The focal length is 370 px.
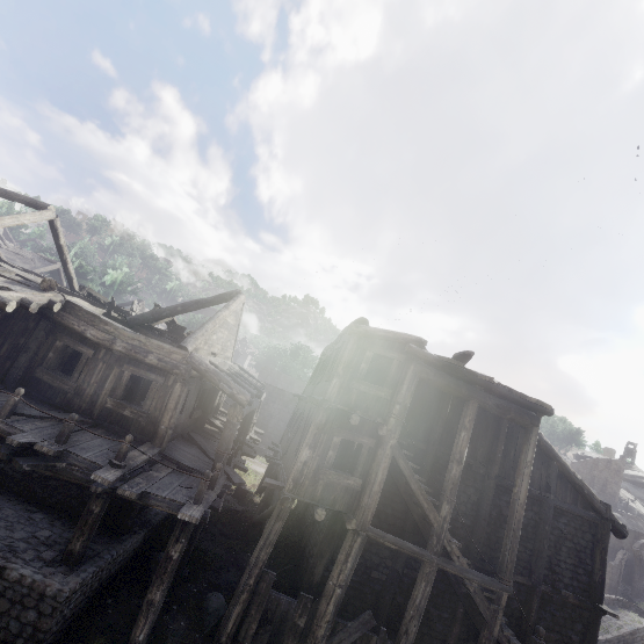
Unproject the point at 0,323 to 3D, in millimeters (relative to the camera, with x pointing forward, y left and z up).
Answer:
(11918, 10104, -70)

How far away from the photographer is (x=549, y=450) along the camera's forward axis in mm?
14010

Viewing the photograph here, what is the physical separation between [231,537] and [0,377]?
31.3 feet

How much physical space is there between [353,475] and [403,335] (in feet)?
15.1

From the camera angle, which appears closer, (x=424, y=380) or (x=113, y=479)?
(x=113, y=479)

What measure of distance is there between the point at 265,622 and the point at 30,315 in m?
11.6

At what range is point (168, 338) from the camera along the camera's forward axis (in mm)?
15539

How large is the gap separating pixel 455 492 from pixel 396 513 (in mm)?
2755

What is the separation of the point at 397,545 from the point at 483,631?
3520 millimetres

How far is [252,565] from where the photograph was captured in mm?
10168

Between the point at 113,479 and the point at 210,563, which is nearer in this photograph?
the point at 113,479

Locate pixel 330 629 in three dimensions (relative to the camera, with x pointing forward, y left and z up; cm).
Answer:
(998, -23, -830)

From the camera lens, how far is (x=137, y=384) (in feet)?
47.0

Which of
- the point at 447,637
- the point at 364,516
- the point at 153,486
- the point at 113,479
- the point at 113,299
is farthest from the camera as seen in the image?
the point at 113,299

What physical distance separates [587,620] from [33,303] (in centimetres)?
2090

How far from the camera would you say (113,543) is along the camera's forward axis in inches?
415

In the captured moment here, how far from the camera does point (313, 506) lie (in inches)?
424

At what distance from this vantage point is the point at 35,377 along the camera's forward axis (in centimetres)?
1176

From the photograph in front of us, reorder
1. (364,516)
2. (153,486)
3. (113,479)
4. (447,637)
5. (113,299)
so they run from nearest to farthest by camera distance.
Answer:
(113,479), (153,486), (364,516), (447,637), (113,299)

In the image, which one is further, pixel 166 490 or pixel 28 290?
pixel 28 290

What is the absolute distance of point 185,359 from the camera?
12.2 metres

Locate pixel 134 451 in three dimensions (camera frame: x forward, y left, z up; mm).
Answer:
(10621, 5303, -3708)

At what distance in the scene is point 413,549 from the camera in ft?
35.0
